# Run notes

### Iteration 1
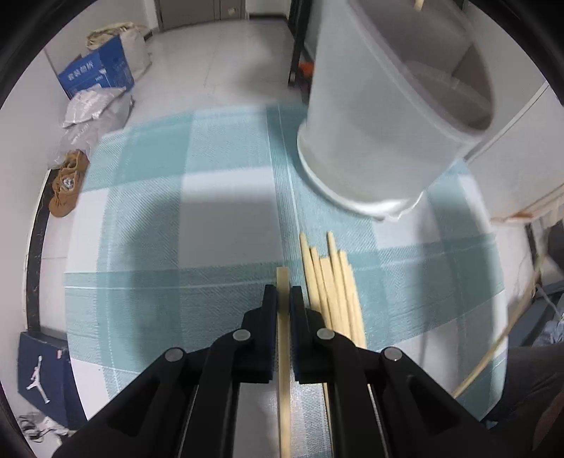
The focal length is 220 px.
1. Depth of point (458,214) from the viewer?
about 0.175 meters
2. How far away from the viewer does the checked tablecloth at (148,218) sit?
about 0.141 meters

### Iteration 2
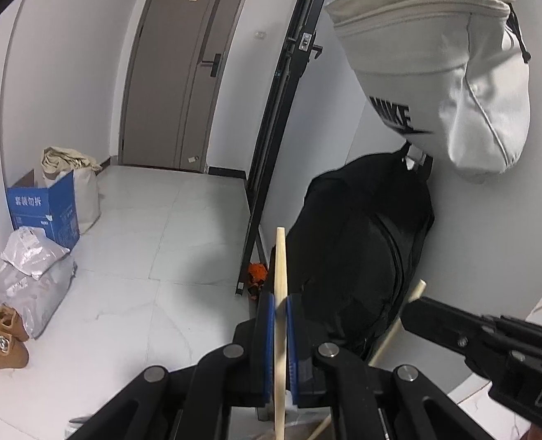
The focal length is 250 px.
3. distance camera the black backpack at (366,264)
about 0.286 meters
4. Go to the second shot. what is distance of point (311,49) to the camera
about 0.618 meters

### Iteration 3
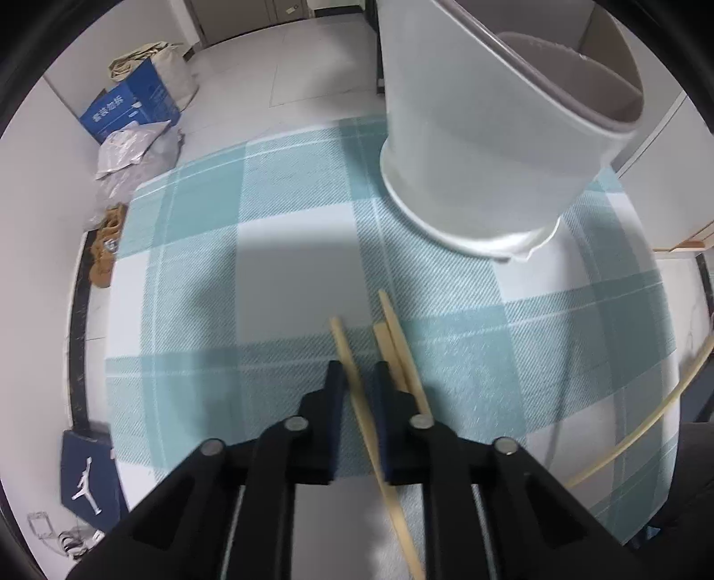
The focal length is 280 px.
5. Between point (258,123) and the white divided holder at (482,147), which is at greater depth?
point (258,123)
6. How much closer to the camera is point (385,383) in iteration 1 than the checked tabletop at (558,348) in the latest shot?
0.069 meters
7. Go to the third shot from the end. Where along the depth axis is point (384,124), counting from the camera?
about 0.083 meters
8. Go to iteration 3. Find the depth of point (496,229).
about 0.112 meters
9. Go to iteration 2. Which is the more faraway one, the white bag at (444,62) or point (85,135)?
point (85,135)
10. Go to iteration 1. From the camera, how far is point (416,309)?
about 0.141 meters
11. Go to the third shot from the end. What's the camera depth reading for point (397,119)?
about 0.076 meters
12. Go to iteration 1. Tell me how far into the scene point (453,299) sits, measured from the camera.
about 0.146 meters
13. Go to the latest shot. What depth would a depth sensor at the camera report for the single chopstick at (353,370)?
about 0.125 meters
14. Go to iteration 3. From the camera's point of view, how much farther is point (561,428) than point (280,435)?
about 0.039 meters
